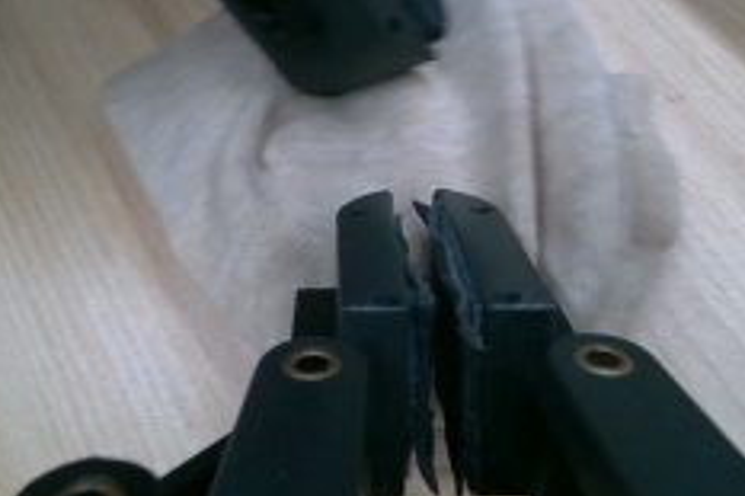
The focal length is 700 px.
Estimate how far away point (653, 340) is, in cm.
11.6
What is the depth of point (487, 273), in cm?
7.0
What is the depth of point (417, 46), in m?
0.10
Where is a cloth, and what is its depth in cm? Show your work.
Location: (513, 126)
Edges: (211, 299), (598, 62)
Apparent size = sqrt((598 - 211)**2 + (299 - 62)**2) = 454 px
Physical size ~ 7.2 cm
Depth = focal length * physical size / apparent size = 700 * 7.2 / 454 = 11.1 cm
